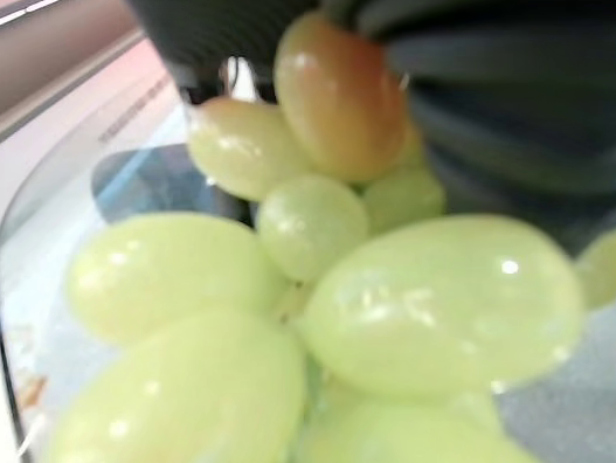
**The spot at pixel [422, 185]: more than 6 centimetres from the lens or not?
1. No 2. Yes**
2

